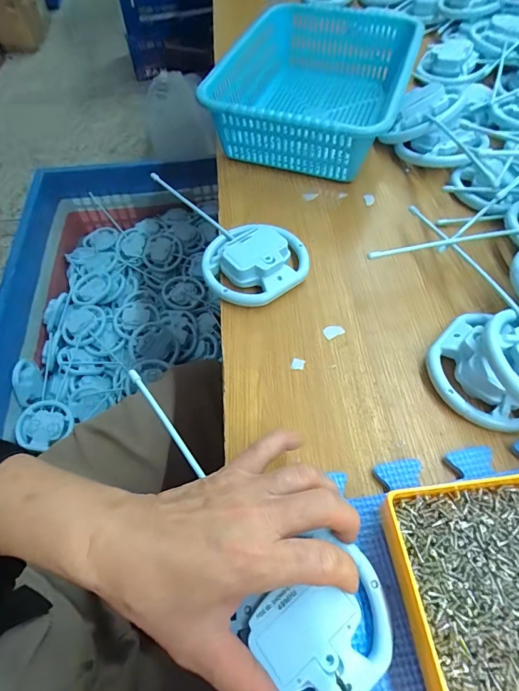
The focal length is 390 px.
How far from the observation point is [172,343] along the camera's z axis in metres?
0.871

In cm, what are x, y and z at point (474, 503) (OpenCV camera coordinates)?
(13.5, 10.0, 24.8)

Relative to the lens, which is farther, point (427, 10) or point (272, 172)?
point (427, 10)

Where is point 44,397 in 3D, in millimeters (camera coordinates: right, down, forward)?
(-461, 112, 842)

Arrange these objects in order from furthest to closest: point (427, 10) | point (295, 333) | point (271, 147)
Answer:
point (427, 10), point (271, 147), point (295, 333)

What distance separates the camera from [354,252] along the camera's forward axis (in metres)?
0.436

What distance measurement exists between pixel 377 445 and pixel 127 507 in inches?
7.32

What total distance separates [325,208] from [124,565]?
413 mm

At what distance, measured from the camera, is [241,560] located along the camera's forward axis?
191 millimetres

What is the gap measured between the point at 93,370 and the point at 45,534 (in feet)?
2.438

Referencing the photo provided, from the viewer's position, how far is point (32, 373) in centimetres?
85.5

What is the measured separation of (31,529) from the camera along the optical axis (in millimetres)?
207

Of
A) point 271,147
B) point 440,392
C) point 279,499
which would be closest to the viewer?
point 279,499

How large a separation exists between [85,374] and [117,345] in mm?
95

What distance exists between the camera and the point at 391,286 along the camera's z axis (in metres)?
0.402

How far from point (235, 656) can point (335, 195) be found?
1.464 feet

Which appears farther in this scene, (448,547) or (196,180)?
(196,180)

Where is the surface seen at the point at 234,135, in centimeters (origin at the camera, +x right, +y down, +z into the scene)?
(-3.0, -25.0, 46.9)

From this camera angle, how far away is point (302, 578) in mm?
196

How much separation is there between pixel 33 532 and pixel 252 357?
0.664 feet

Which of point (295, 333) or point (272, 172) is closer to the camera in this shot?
point (295, 333)

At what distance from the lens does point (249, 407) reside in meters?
0.324

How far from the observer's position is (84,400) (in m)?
0.838
